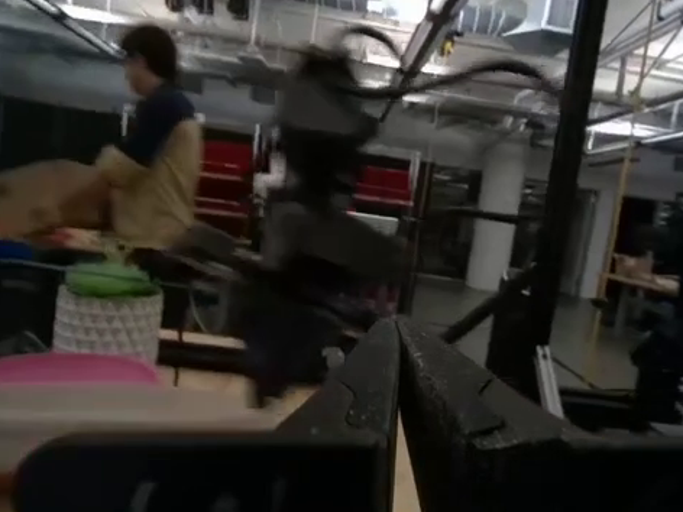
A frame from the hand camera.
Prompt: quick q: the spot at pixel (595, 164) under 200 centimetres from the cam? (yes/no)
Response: no

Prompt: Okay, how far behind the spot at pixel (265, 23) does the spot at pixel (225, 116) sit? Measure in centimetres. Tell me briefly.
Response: 64 centimetres behind.

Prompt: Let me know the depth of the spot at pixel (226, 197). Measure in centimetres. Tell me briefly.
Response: Maybe 333 centimetres.

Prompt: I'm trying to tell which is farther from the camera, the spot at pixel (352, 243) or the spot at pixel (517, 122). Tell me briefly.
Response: I think the spot at pixel (517, 122).

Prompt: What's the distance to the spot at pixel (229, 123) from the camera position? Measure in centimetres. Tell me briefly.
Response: 465 centimetres or so.

